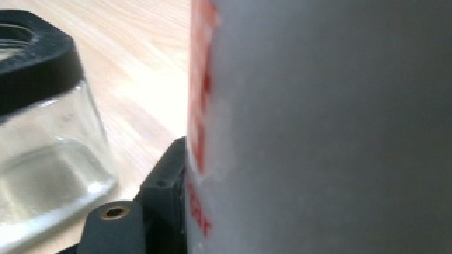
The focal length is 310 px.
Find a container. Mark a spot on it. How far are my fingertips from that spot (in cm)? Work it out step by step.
Where the fingertips would meet: at (279, 151), depth: about 11.2 cm
Container: at (37, 173), depth: about 13.1 cm
Ahead = object depth - fingertip depth = 13.1 - 11.2 = 1.9 cm
Right of the fingertips: about -10.3 cm
Down from the fingertips: about 1.1 cm
Distance = sqrt(ahead^2 + right^2 + down^2) = sqrt(1.9^2 + (-10.3)^2 + 1.1^2) = 10.5 cm
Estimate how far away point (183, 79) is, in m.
0.27
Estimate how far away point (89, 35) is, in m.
0.33
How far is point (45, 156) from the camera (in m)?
0.13
